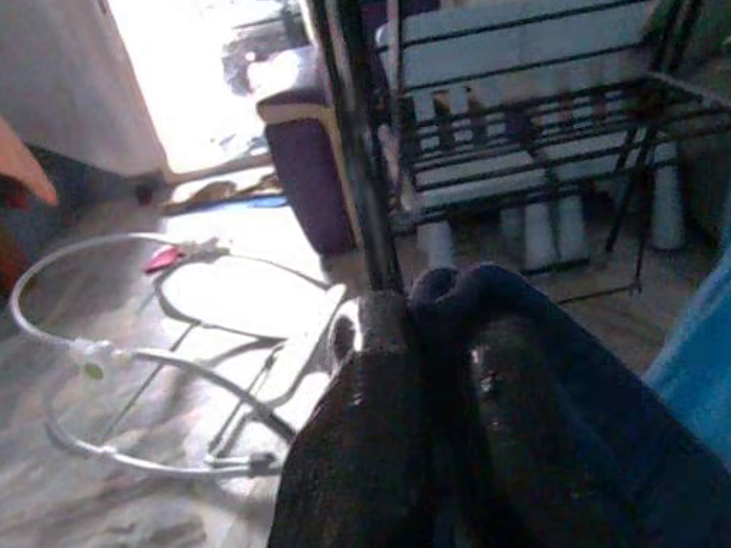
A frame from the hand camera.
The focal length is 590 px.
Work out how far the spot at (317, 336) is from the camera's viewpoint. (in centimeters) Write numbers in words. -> One hundred seven centimetres.
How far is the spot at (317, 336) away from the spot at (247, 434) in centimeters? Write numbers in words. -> Twenty-four centimetres.
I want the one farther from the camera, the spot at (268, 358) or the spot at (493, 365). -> The spot at (268, 358).
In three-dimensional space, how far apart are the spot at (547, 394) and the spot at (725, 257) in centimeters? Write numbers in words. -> Fifteen centimetres.
